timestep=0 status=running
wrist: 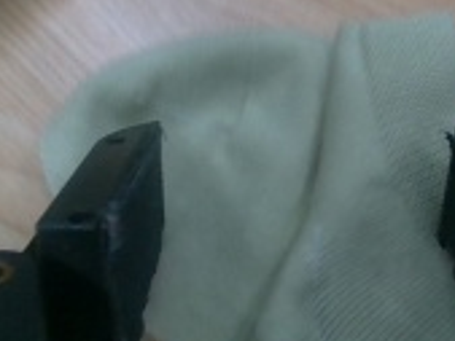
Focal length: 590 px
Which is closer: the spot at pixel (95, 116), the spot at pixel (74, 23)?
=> the spot at pixel (95, 116)
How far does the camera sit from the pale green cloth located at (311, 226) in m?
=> 0.093 m
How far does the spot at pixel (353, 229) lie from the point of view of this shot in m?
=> 0.092 m
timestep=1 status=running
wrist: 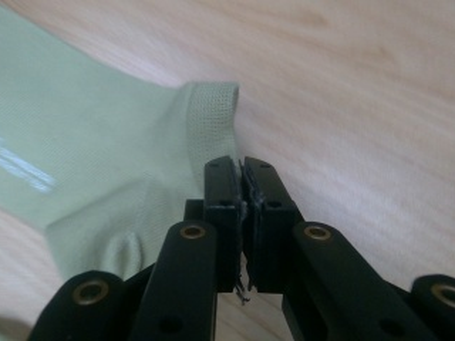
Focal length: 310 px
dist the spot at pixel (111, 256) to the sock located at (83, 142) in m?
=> 0.048 m
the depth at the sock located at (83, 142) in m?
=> 0.120 m
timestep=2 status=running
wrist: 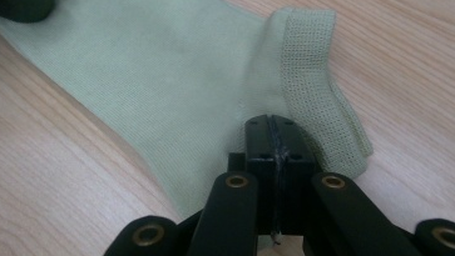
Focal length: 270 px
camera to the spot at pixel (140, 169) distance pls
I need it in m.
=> 0.116 m
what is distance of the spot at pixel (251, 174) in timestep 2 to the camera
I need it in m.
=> 0.076 m
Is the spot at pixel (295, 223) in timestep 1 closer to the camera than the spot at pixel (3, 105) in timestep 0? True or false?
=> true
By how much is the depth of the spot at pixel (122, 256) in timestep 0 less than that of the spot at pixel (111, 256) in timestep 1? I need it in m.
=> 0.033 m
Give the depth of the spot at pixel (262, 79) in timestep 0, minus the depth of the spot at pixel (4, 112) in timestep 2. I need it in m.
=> -0.024 m
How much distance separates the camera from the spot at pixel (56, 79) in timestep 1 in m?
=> 0.131 m
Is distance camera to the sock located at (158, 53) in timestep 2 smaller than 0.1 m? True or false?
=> false
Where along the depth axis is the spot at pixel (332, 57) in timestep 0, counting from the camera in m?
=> 0.104 m
